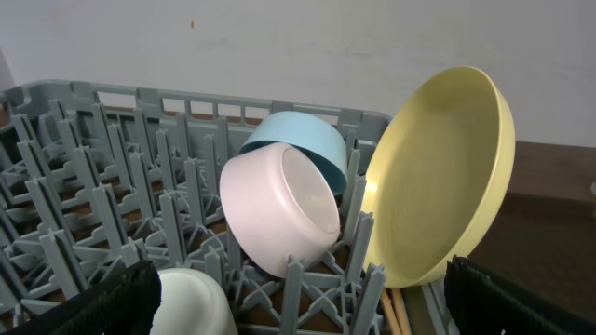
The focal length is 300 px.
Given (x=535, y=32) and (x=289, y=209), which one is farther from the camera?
(x=535, y=32)

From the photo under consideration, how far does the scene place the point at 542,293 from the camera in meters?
0.30

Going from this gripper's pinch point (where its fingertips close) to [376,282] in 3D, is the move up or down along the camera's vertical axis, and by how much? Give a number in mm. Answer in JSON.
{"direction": "down", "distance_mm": 39}

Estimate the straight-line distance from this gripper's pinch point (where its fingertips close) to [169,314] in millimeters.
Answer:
77

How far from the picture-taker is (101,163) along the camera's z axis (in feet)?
1.36

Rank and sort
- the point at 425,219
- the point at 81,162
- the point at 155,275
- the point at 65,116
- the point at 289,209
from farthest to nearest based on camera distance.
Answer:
the point at 65,116
the point at 81,162
the point at 425,219
the point at 289,209
the point at 155,275

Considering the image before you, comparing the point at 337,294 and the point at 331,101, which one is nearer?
the point at 337,294

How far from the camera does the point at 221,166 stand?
42.0cm

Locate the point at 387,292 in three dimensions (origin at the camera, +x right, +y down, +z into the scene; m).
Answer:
(0.077, 0.110, 0.267)

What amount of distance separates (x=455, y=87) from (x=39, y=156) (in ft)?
1.30

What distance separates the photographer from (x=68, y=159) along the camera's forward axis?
41.8cm

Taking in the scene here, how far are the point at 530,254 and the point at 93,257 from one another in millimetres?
463

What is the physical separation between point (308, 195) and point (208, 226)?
147 mm

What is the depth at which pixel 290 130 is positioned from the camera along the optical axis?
10.97 inches

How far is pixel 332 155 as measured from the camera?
28.2cm

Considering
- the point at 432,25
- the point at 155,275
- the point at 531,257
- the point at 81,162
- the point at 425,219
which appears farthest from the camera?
the point at 432,25

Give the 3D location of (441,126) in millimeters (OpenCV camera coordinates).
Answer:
(125, -37, 267)

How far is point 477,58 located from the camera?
548mm

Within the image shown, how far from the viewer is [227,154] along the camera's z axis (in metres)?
0.43

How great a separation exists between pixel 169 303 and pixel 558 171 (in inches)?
25.58

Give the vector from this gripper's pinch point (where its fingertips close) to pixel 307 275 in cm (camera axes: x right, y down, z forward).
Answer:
(0.8, 6.4, 18.0)

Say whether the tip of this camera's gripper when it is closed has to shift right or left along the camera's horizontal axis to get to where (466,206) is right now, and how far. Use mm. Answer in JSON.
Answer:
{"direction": "right", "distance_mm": 109}

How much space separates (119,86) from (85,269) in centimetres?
27.9

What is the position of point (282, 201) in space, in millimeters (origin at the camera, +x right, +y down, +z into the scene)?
(-13, 24, 217)

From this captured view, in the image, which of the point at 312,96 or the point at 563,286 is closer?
the point at 563,286

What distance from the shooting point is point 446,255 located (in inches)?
7.11

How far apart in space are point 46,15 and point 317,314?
66.2cm
